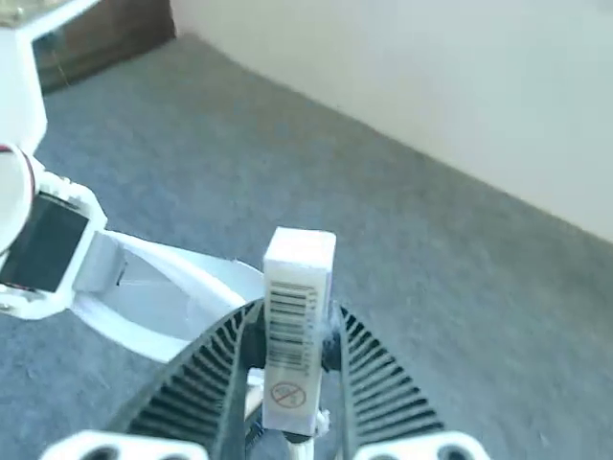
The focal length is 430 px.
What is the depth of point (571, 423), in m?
0.339
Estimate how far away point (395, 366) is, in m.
0.097
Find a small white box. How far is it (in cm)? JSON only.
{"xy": [297, 317], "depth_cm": 11.3}
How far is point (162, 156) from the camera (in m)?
0.532
